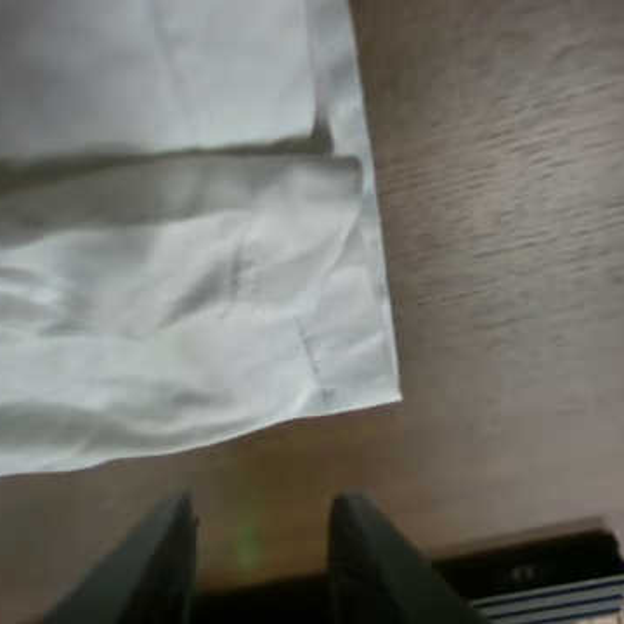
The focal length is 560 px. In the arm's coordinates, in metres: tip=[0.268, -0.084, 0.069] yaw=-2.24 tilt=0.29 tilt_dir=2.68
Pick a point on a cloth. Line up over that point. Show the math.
Cloth: at (129, 311)
Where the gripper would land: (245, 270)
Error right in the picture: about -0.031 m
Error up in the picture: about -0.013 m
Picture right, in the arm's axes = (cos(yaw), sin(yaw)) = (cos(-2.24), sin(-2.24)) = (-0.620, -0.784)
Picture up, in the arm's axes = (-sin(yaw), cos(yaw)) = (0.784, -0.620)
Move = error right * picture right + error up * picture up = -0.031 * (-0.620, -0.784) + (-0.013) * (0.784, -0.620) = (0.009, 0.032) m
Target = tip + move = (0.268, -0.084) + (0.009, 0.032) = (0.277, -0.052) m
Length of the move = sqrt(0.009^2 + 0.032^2) = 0.033 m
Lined up to begin with (within 0.02 m)? 0.033 >= 0.02, so no
